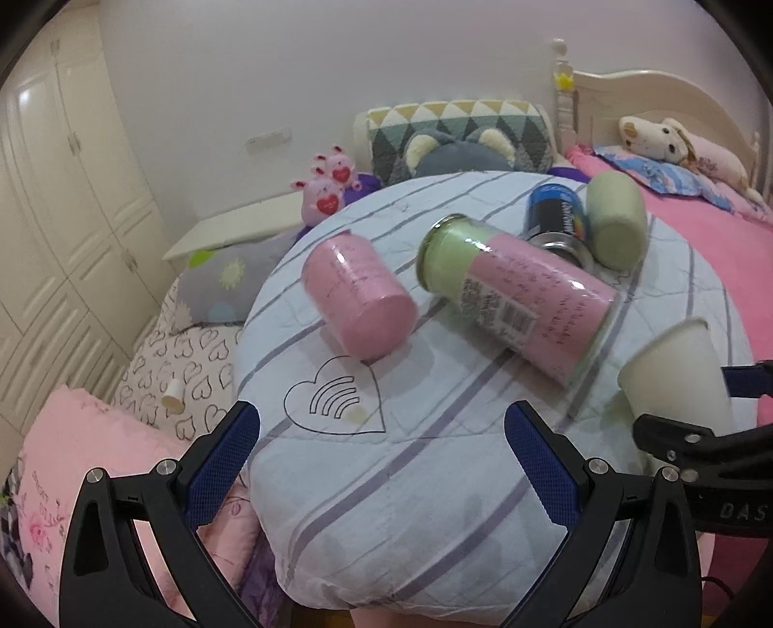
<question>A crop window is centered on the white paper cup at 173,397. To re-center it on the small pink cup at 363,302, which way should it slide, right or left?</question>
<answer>Right</answer>
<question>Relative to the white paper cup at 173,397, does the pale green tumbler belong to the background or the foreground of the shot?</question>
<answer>The foreground</answer>
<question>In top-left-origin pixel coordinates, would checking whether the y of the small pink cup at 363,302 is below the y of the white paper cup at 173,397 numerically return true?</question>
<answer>Yes</answer>
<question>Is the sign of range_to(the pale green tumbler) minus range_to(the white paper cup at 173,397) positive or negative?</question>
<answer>Negative</answer>
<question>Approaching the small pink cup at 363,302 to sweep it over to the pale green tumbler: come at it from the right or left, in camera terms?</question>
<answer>Left</answer>
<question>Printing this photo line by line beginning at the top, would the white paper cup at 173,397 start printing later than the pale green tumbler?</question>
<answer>Yes</answer>
